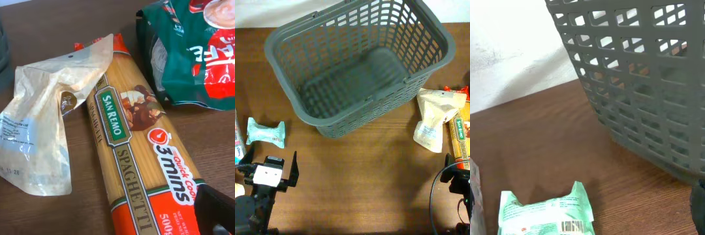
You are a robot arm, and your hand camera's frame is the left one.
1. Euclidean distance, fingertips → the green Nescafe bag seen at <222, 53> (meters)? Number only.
0.230
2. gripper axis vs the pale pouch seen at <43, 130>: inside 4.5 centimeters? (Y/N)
N.
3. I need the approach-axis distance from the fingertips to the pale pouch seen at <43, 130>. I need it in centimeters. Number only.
11.6
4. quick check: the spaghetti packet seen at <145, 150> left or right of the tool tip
right
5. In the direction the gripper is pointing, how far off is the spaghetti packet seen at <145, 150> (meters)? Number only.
0.095
